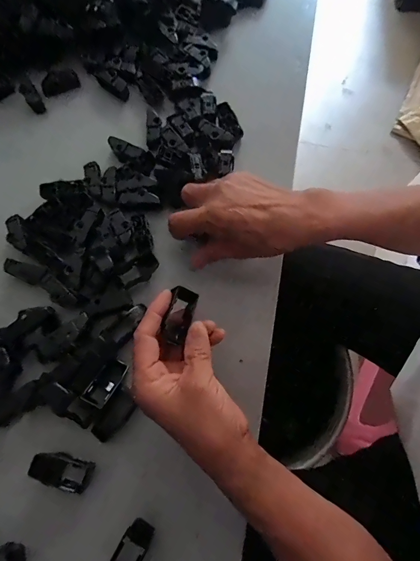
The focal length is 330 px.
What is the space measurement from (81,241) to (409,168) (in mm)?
1062

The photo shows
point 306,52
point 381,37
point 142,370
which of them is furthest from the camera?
point 381,37

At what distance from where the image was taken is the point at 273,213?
0.281 meters

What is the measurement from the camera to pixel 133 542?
27.8 cm

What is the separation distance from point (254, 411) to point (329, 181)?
2.952 feet

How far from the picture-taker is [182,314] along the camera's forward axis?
293mm

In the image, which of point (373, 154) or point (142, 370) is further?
point (373, 154)

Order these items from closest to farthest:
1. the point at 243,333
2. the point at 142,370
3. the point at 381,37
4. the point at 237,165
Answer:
1. the point at 142,370
2. the point at 243,333
3. the point at 237,165
4. the point at 381,37

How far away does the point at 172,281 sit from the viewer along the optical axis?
346 millimetres

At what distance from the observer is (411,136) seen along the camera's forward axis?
102.0 centimetres

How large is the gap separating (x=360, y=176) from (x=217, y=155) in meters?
0.831

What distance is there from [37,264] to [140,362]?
0.555 feet

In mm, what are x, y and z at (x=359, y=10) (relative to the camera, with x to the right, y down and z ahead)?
(531, -957, 1178)

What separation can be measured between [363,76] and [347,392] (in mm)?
1103

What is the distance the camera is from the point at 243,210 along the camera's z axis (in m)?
0.278

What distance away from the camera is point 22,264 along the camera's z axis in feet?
1.110

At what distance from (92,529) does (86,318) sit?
0.578 ft

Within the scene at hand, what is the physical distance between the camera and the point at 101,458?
0.967 ft

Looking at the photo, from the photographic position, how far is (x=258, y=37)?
43.8 cm

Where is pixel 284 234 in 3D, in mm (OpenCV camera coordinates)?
(64, -40, 286)

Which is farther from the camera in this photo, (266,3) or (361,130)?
(361,130)

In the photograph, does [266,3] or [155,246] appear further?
[266,3]

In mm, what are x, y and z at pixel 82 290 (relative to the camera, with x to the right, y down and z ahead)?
(-124, 10, 323)
